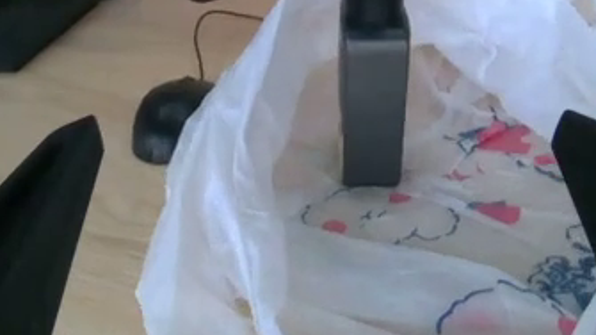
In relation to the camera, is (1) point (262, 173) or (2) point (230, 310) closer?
(2) point (230, 310)

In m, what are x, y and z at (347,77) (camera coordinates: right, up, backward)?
(0.027, 0.047, -0.310)

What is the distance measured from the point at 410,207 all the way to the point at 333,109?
0.10 m

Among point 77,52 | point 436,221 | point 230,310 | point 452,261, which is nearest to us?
point 230,310

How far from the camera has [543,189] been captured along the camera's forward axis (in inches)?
13.70

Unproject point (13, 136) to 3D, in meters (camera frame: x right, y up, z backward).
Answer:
(-0.207, 0.022, -0.430)

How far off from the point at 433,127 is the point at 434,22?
0.244 ft

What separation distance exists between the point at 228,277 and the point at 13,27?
437 millimetres

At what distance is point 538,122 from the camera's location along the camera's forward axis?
1.269 feet

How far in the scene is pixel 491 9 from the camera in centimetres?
40.7

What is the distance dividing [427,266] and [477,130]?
0.14 m

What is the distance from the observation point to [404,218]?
33.3 cm

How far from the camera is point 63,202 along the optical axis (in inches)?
3.91

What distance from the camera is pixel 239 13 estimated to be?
0.59 metres

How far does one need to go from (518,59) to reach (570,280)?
0.17 meters

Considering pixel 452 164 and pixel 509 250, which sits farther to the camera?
pixel 452 164

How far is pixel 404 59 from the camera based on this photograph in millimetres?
301

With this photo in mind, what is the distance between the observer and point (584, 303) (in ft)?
0.89

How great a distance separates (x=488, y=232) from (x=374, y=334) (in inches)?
3.91

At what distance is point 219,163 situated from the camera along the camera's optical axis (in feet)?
0.93

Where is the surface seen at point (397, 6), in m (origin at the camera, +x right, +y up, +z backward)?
(0.052, 0.083, -0.304)

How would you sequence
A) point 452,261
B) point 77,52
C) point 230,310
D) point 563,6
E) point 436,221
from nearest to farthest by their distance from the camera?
point 230,310 → point 452,261 → point 436,221 → point 563,6 → point 77,52
